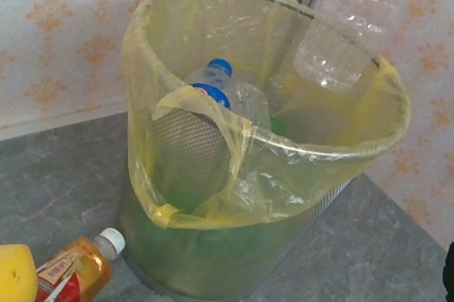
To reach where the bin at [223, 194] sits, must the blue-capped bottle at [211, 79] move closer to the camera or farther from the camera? closer
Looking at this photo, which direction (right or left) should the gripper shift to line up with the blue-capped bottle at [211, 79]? left
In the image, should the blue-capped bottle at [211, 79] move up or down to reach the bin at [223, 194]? down
